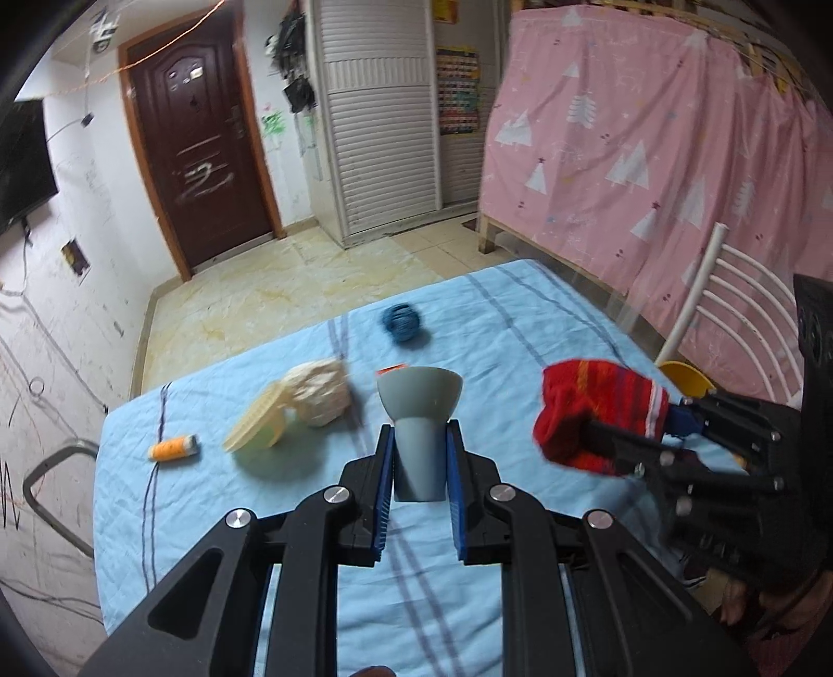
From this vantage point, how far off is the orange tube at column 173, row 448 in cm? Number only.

20.5

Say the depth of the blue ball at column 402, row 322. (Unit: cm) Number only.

28.3

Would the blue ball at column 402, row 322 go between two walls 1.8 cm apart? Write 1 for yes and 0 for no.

0

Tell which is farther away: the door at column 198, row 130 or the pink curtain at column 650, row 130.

door

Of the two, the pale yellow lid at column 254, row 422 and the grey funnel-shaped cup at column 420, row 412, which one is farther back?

pale yellow lid

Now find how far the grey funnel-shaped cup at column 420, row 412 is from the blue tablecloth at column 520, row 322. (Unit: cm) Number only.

22.4

